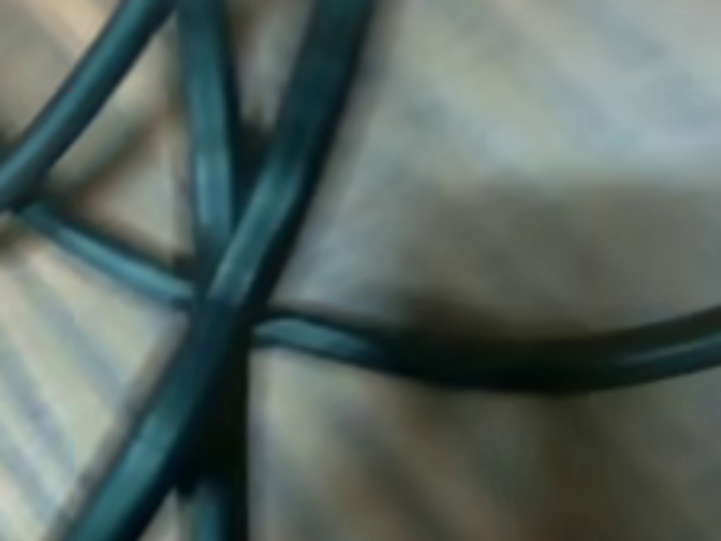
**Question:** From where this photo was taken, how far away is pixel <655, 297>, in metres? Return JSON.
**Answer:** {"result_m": 0.100}

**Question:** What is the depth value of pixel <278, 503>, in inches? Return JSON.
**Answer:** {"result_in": 4.1}

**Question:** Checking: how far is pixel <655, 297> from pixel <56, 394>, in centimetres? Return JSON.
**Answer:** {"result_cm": 6.1}

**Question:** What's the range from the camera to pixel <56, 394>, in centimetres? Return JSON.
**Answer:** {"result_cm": 10.8}

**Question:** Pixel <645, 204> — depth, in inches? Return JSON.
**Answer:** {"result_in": 4.0}

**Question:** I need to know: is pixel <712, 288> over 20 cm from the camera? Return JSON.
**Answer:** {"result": false}

